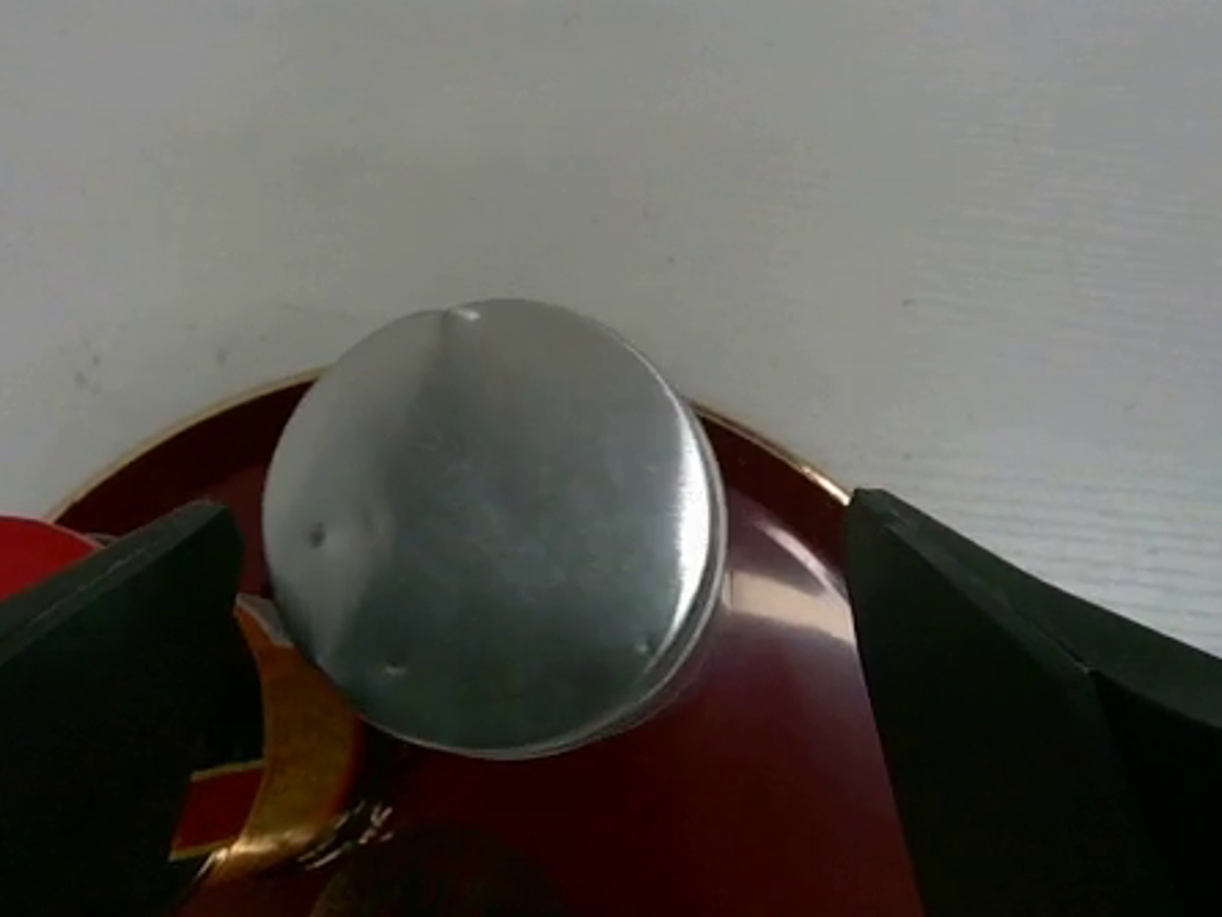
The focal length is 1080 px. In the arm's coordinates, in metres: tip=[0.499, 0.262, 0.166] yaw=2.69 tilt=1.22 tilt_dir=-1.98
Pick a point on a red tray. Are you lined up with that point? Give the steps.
Red tray: pixel (698, 868)
Going straight down, the gripper lands at: (537, 522)
Error right in the picture ≈ 0.014 m
Error up in the picture ≈ -0.054 m
Picture right, in the arm's axes = (cos(yaw), sin(yaw)) = (cos(2.69), sin(2.69)) = (-0.900, 0.436)
Picture up, in the arm's axes = (-sin(yaw), cos(yaw)) = (-0.436, -0.900)
Move = error right × picture right + error up × picture up = 0.014 × (-0.900, 0.436) + (-0.054) × (-0.436, -0.900) = (0.011, 0.055) m
Target = tip + move = (0.499, 0.262) + (0.011, 0.055) = (0.510, 0.317) m
Distance to move = √(0.011² + 0.055²) = 0.056 m
Lined up (within 0.02 m)? 0.056 ≥ 0.02, so no
